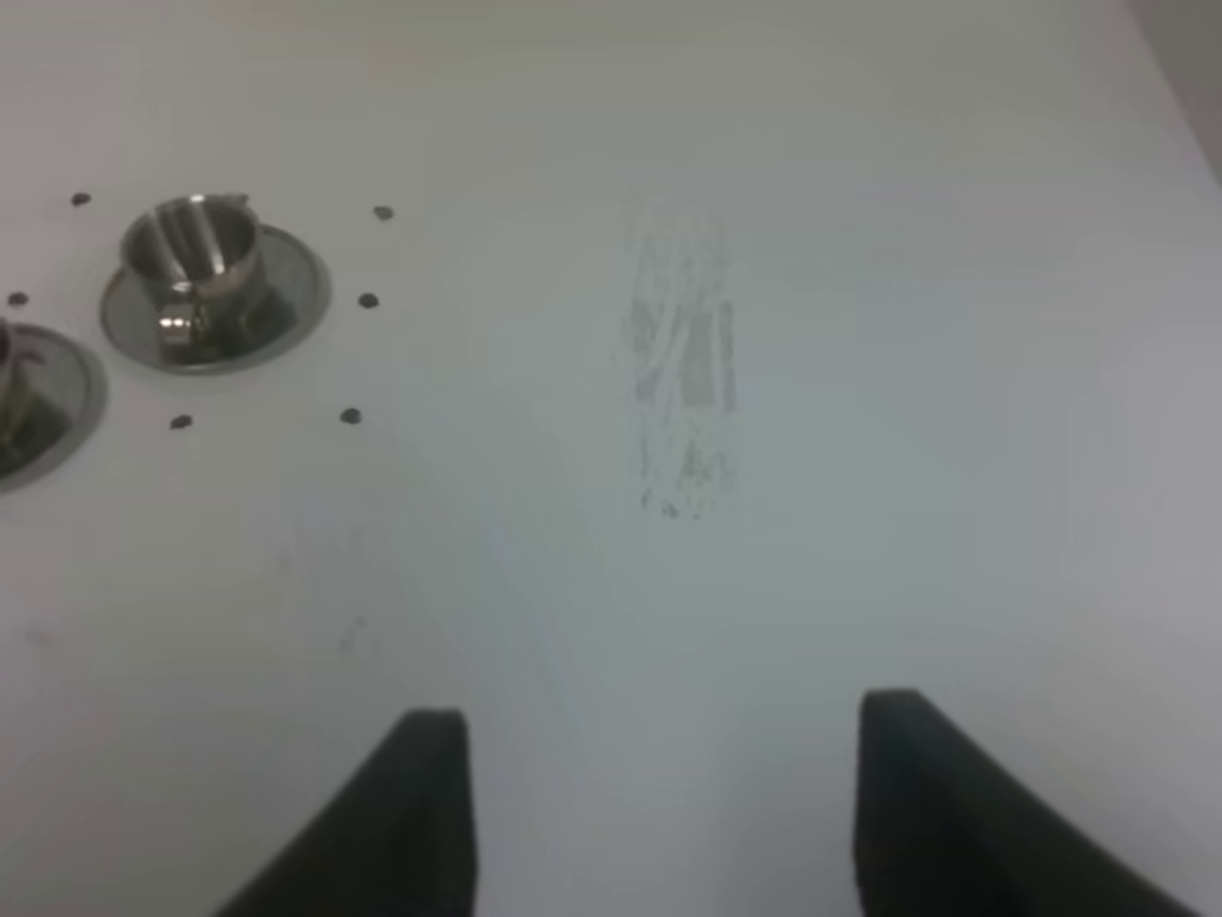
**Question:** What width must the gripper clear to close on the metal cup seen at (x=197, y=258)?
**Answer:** 4.8 cm

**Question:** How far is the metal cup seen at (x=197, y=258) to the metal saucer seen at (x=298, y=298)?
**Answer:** 4.3 cm

